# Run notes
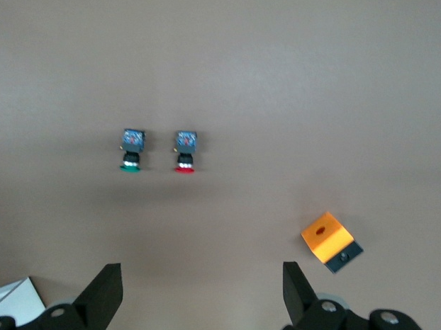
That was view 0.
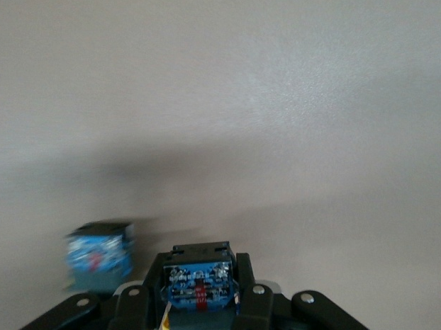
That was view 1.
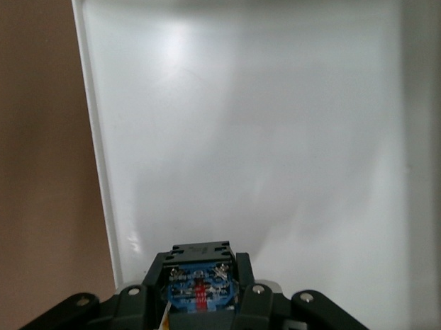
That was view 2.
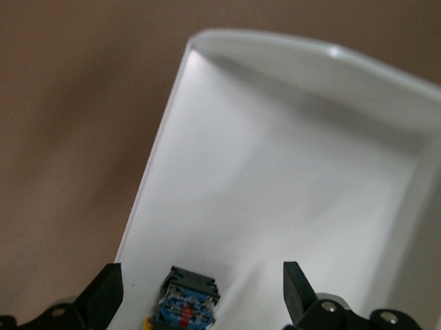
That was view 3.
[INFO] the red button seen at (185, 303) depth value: 7.0 in
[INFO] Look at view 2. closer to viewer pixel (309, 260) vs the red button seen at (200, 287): the red button seen at (200, 287)
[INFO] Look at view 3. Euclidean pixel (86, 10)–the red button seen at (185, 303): 12.7 in
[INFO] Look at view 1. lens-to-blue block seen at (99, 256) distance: 7.1 in
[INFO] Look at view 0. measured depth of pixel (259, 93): 19.9 in
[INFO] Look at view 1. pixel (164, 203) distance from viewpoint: 7.9 in
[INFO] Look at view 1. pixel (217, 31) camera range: 7.3 in
